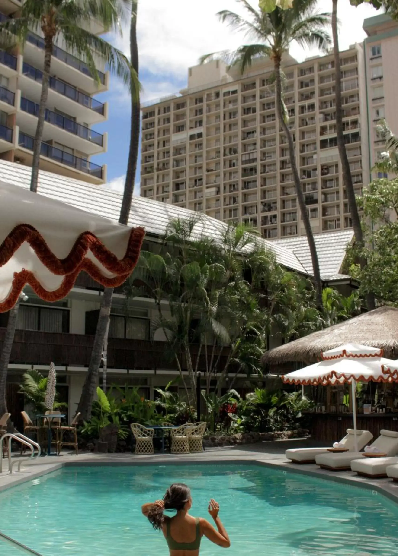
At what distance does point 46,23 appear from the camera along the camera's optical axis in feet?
67.3

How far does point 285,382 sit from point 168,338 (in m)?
6.79

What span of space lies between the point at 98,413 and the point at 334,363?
26.1ft

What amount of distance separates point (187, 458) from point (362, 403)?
1050 centimetres

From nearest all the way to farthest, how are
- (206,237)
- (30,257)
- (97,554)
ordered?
(30,257) < (97,554) < (206,237)

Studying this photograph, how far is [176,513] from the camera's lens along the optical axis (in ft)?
18.3

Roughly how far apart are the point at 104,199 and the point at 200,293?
8.37m

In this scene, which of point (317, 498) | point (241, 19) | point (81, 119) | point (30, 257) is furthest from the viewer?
point (81, 119)

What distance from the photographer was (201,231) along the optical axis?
30.2 meters

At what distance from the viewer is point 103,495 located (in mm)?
12900

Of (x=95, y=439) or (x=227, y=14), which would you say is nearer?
(x=95, y=439)

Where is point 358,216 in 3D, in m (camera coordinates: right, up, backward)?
(6.27, 2.43, -26.35)

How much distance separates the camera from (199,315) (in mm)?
27184

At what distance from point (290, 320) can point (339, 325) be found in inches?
121

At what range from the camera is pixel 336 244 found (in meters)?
38.3

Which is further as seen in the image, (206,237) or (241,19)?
(241,19)

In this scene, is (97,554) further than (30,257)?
Yes

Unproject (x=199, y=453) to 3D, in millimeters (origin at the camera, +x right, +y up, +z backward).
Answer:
(8, -4925, -18729)

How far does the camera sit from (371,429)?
20.6 m

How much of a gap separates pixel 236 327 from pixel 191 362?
2.07 metres

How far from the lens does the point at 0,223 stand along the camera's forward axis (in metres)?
3.81

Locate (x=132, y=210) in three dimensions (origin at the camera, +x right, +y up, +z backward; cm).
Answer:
(-281, 285, -2828)

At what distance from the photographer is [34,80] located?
149 feet
